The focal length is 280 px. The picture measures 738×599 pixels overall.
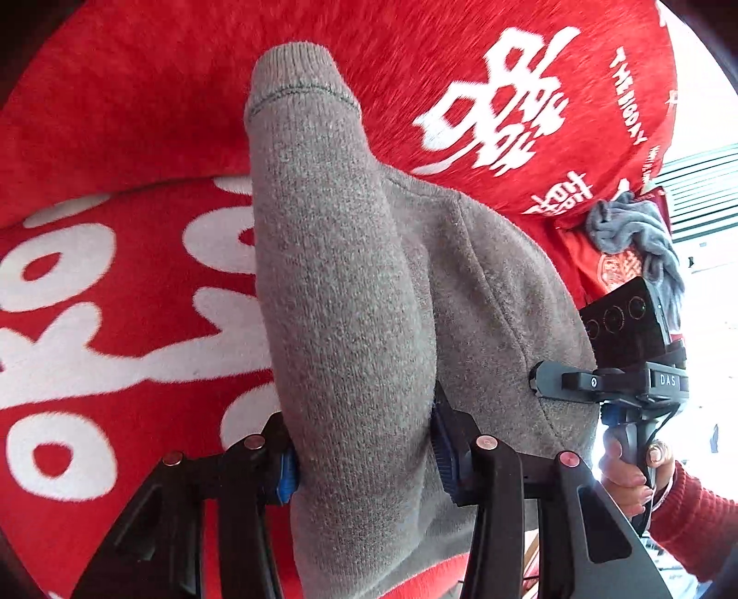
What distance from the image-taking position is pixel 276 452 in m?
0.076

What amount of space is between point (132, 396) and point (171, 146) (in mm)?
149

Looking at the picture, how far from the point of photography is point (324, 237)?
0.256ft

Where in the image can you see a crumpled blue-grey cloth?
[636, 230]

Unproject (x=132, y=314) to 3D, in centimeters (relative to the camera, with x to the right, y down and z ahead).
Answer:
(-14.3, 0.1, 12.8)

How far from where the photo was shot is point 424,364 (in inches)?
3.68

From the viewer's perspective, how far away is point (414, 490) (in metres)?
0.089

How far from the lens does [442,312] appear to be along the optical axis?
150 mm

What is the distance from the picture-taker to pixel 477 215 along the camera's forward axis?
0.161 meters

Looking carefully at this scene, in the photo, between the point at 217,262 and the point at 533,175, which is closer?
the point at 217,262

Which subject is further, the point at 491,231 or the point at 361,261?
the point at 491,231

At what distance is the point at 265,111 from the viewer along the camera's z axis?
7.8cm

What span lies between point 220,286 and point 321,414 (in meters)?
0.128

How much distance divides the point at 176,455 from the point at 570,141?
0.417m

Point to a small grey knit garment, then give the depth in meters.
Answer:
(350, 286), 0.080 meters

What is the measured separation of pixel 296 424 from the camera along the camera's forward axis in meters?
0.081

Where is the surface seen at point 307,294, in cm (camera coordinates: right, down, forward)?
(-1.7, -0.5, 7.8)

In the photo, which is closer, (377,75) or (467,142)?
(377,75)

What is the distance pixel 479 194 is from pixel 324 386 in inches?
12.71
